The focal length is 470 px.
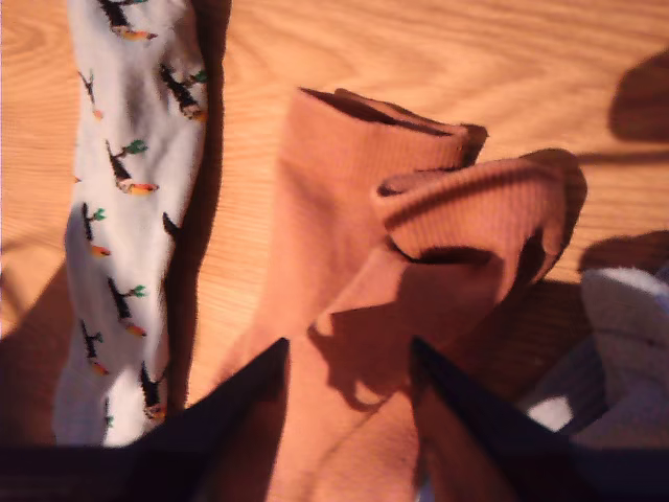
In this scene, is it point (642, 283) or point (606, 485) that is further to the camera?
point (642, 283)

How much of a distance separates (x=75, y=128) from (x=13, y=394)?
158mm

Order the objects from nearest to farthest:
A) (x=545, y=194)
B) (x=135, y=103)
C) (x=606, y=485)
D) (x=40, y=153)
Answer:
(x=606, y=485) → (x=545, y=194) → (x=135, y=103) → (x=40, y=153)

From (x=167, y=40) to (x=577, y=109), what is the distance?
161mm

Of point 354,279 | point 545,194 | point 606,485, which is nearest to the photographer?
point 606,485

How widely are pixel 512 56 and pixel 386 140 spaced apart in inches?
2.23

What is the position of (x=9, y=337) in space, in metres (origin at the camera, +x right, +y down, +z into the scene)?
(-0.193, 0.049, 0.276)

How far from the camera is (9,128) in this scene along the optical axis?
0.276m

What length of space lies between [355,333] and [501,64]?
11.0 centimetres

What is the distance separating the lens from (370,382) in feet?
0.512

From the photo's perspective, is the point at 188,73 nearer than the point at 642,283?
No

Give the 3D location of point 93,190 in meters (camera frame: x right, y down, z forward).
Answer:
(-0.116, -0.029, 0.222)

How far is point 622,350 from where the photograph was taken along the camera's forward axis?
0.405 feet

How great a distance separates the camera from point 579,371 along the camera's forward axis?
157 mm

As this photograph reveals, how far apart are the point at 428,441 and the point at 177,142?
161mm

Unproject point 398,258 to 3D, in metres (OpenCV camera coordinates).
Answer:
(0.018, 0.002, 0.150)

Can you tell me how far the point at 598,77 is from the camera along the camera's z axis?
0.160m

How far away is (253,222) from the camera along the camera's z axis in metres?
0.212

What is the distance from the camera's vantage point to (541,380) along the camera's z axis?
0.163 m

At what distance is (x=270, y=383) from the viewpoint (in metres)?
0.105

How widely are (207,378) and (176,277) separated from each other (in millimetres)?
50

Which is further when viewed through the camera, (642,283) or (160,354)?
(160,354)

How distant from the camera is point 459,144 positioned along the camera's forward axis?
0.161 meters
